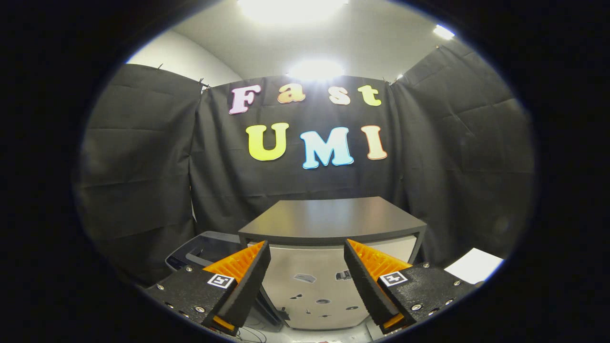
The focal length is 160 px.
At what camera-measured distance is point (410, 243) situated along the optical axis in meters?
0.243

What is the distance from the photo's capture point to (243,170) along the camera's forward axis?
1045 mm

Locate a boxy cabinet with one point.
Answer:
(314, 286)

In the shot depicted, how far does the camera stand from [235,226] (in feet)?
3.339

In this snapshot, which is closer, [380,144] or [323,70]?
[380,144]

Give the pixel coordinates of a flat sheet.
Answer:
(474, 264)

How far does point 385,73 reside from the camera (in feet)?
5.796

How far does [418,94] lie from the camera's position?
0.751 metres

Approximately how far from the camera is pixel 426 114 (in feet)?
2.426

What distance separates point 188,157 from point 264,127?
65.7 centimetres

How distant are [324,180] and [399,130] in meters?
0.734

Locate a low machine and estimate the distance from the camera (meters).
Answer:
(202, 250), 0.549 meters

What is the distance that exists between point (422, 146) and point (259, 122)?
120.9cm

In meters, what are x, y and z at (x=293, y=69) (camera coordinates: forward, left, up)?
(2.001, 0.256, 2.089)

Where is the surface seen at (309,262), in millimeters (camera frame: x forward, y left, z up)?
(276, -1, -198)

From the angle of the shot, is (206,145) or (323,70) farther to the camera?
(323,70)

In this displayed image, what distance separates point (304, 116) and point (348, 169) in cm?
55.6

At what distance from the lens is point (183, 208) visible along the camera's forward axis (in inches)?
32.60

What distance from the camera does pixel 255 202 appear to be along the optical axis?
1042 mm

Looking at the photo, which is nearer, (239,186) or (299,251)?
(299,251)
